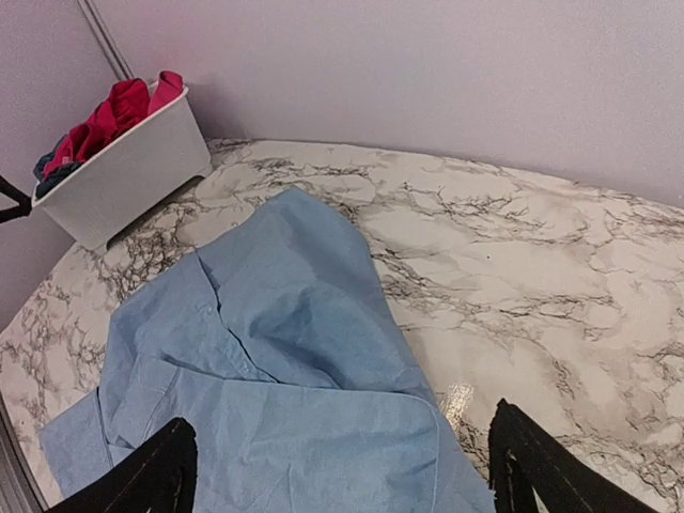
In terms of depth, which comes first from the camera: point column 249, row 44 or point column 529, row 151? Answer in JSON. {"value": "point column 529, row 151"}
From the camera's point of view, which is nearer: point column 398, row 124 or point column 613, row 478? Answer in JSON. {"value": "point column 613, row 478"}
Work out how far point column 200, row 203 is from the camera's viewpoint. Measure in centimetres. Answer in JSON. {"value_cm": 61.2}
Based on this photo, what's the distance between point column 107, row 398 and point column 398, row 124? Measure in centimetres. Answer in JSON. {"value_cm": 54.0}
Need the closer of point column 189, row 251 and point column 107, row 398 to the camera. Answer in JSON. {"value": "point column 107, row 398"}
how far point column 200, row 203 from point column 249, row 44
Measure in centimetres. Answer in JSON. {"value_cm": 28.7}
